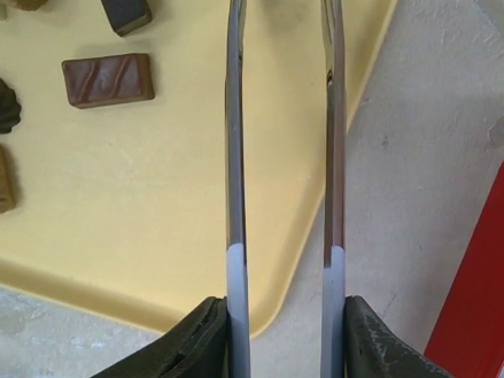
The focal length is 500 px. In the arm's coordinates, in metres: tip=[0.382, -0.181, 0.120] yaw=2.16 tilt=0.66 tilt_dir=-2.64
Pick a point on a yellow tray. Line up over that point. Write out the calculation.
Yellow tray: pixel (107, 254)
Spot straight below the gripper: (283, 239)
Offset right in the image ≈ -0.087 m
Offset up in the image ≈ -0.007 m
Image right, in the arm's axes = (cos(yaw), sin(yaw)) = (cos(2.16), sin(2.16)) = (-0.556, 0.831)
Image up, in the arm's axes = (-sin(yaw), cos(yaw)) = (-0.831, -0.556)
Move = offset right × image right + offset up × image up = -0.087 × (-0.556, 0.831) + (-0.007) × (-0.831, -0.556) = (0.054, -0.068) m
New position = tip + move = (0.382, -0.181) + (0.054, -0.068) = (0.436, -0.249) m
Distance to move = √(0.054² + (-0.068)²) = 0.087 m
Lined up before the move (within 0.02 m)? 0.087 ≥ 0.02, so no
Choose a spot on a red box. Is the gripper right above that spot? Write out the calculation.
Red box: pixel (497, 254)
Spot straight below the gripper: (283, 239)
Offset right in the image ≈ 0.097 m
Offset up in the image ≈ -0.001 m
Image right, in the arm's axes = (cos(yaw), sin(yaw)) = (cos(2.16), sin(2.16)) = (-0.556, 0.831)
Image up, in the arm's axes = (-sin(yaw), cos(yaw)) = (-0.831, -0.556)
Move = offset right × image right + offset up × image up = 0.097 × (-0.556, 0.831) + (-0.001) × (-0.831, -0.556) = (-0.053, 0.081) m
New position = tip + move = (0.382, -0.181) + (-0.053, 0.081) = (0.329, -0.100) m
Distance to move = √((-0.053)² + 0.081²) = 0.097 m
Lined up (within 0.02 m)? 0.097 ≥ 0.02, so no
